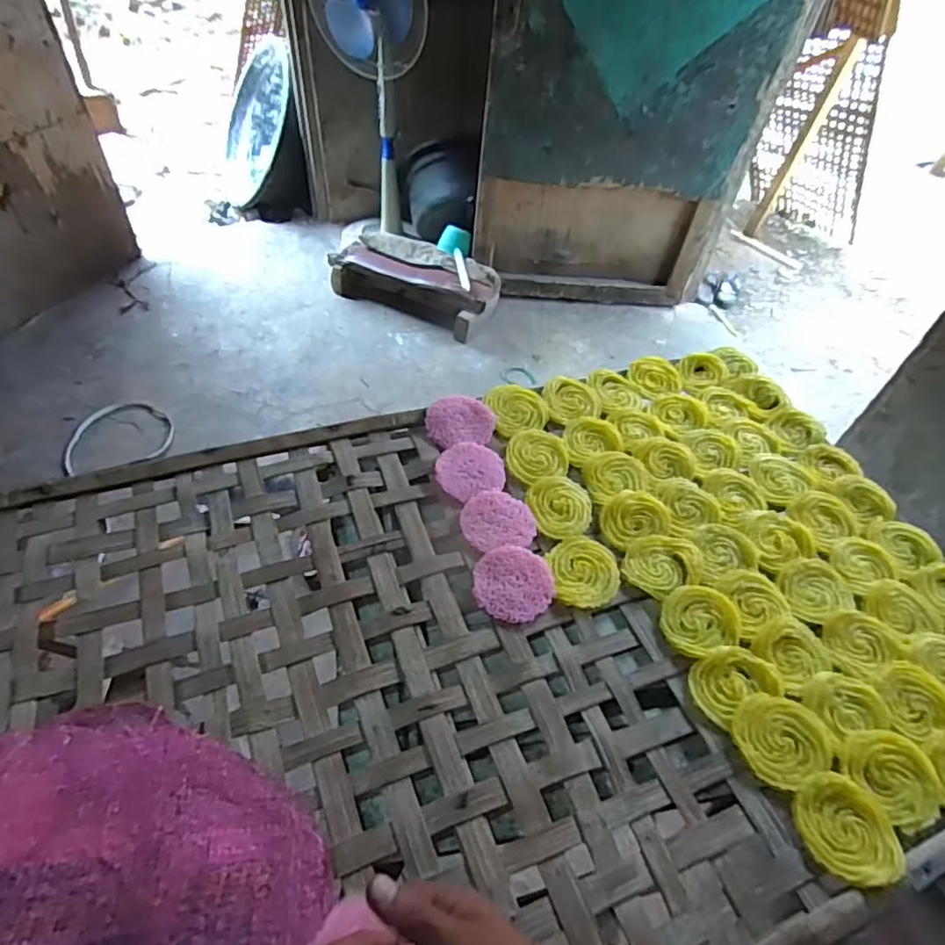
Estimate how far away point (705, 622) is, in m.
0.577
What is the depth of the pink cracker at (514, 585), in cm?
59.2
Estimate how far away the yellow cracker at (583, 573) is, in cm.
60.8
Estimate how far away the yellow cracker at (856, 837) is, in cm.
47.1
